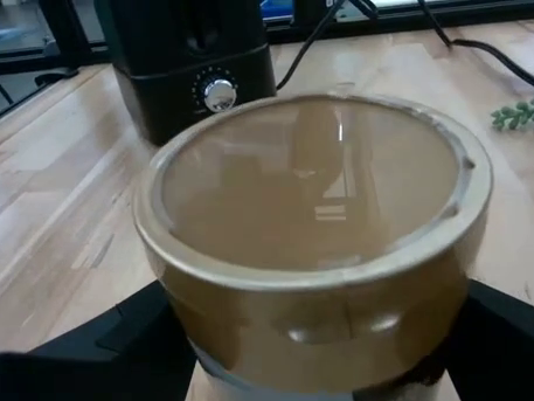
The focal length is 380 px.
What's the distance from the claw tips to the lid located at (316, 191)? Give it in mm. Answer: 25 mm
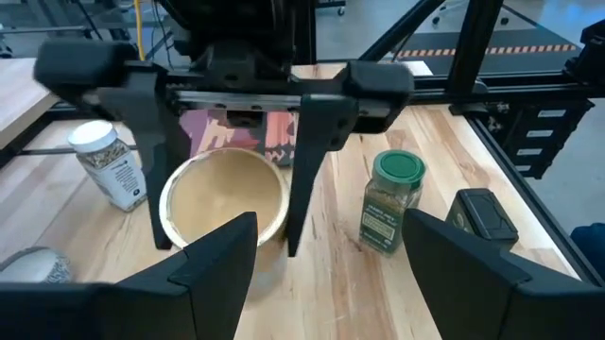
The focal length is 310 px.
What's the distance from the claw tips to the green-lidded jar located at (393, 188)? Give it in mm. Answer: 164 mm
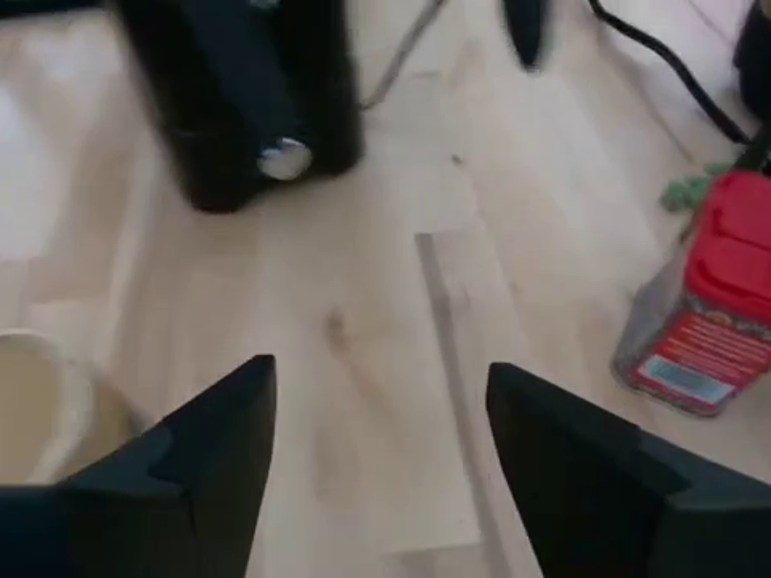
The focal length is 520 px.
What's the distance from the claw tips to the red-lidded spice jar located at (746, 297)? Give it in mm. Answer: 143 mm
